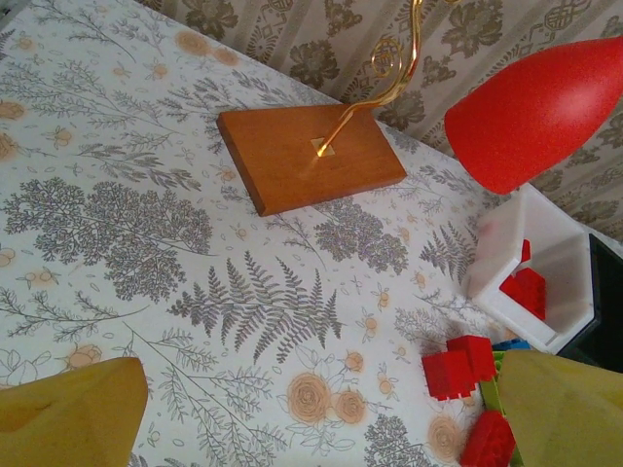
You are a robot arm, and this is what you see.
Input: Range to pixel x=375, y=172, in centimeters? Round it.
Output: ~46 cm
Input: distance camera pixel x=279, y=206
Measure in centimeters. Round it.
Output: ~38 cm
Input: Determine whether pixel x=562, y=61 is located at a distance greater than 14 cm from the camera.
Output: yes
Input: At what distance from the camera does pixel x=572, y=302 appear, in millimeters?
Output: ~447 mm
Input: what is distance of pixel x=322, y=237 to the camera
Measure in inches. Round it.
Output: ~16 in
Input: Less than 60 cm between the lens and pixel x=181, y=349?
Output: yes
